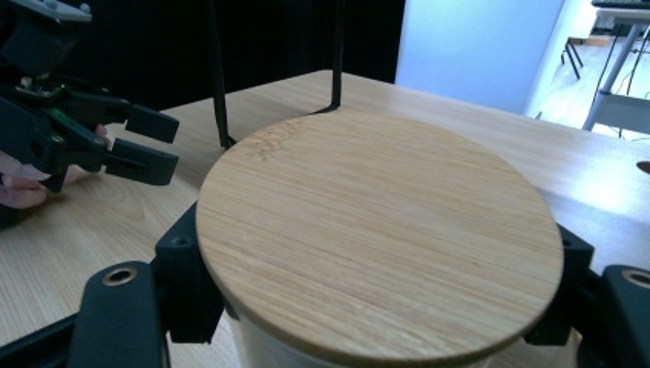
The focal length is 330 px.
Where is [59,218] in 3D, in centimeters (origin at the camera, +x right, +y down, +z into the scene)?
(-20.8, 2.8, 26.0)

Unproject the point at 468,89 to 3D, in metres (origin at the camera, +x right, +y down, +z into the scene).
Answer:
(0.747, -0.485, 1.722)

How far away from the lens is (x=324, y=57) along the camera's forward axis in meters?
1.561

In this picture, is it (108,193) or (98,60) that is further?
(98,60)

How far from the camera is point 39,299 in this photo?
196mm

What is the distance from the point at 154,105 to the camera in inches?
46.35

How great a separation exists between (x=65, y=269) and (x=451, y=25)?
1.834 meters

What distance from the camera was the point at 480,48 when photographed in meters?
1.610

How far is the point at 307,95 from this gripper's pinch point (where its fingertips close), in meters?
0.458

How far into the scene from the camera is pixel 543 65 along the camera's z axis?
5.118 feet

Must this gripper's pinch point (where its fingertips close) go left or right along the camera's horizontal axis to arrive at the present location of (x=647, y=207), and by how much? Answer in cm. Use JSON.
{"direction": "right", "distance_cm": 28.6}

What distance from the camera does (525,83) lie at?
61.52 inches

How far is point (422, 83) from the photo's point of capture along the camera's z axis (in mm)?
1851

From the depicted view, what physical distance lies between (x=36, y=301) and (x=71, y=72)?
1029mm

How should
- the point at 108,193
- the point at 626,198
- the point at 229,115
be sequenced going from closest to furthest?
the point at 108,193
the point at 626,198
the point at 229,115

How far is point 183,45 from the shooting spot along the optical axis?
1.177 m

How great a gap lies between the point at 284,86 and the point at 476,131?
0.322 m

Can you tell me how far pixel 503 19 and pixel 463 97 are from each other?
392mm

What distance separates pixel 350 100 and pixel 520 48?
54.87 inches

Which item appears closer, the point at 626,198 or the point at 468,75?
the point at 626,198

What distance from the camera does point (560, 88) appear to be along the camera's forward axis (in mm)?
2979

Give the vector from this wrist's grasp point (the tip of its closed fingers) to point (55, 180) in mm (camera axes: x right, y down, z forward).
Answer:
(-184, -9, 104)

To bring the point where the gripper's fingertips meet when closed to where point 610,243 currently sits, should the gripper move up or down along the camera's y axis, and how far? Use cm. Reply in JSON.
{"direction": "down", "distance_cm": 4.0}

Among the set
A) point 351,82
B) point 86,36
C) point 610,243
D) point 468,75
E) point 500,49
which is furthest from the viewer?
point 468,75

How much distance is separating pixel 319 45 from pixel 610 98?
1318mm

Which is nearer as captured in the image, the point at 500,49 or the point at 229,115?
the point at 229,115

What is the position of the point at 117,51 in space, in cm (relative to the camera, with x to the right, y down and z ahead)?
(-64.5, -41.1, 103.1)
